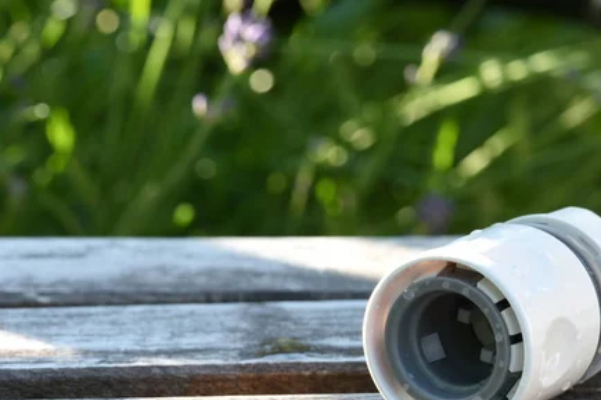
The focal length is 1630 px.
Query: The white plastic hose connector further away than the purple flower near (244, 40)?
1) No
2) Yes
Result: 1
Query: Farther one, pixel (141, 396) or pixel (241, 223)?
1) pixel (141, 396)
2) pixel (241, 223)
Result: 2
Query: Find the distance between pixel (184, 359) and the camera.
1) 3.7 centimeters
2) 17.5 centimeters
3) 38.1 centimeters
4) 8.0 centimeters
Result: 3
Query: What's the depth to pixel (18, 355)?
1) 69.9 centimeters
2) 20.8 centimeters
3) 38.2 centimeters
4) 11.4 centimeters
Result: 3
